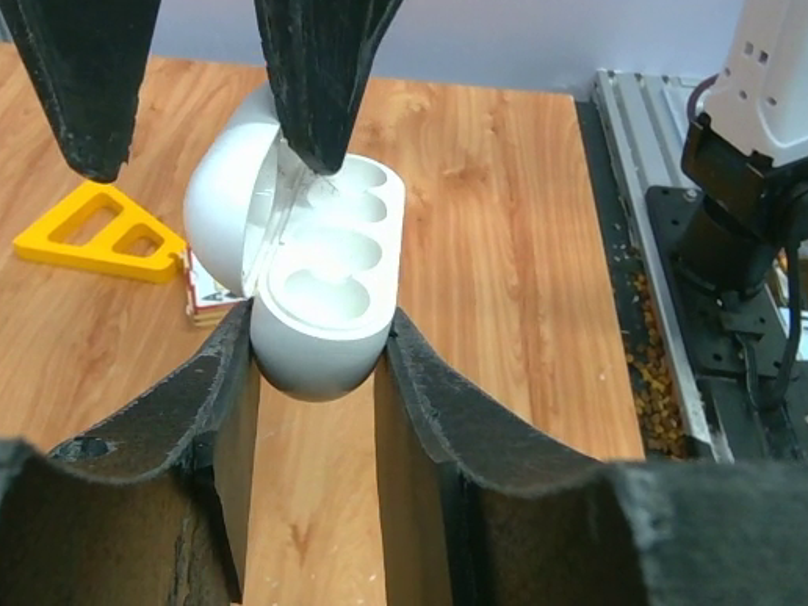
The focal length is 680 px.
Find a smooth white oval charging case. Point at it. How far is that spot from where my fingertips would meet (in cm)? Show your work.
Where the fingertips would meet: pixel (320, 315), depth ≈ 14.9 cm
Smooth white oval charging case: pixel (293, 230), depth ≈ 12.4 cm
Ahead = object depth − fingertip depth = 12.4 − 14.9 = -2.5 cm
Right of the fingertips ≈ -0.5 cm
Down from the fingertips ≈ -1.8 cm
Distance = √(ahead² + right² + down²) = √((-2.5)² + (-0.5)² + (-1.8)²) = 3.1 cm
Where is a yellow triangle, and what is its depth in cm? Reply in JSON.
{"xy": [105, 254], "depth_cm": 52.0}
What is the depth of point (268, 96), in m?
0.133
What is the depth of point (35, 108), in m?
0.689
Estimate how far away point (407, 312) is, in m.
0.502
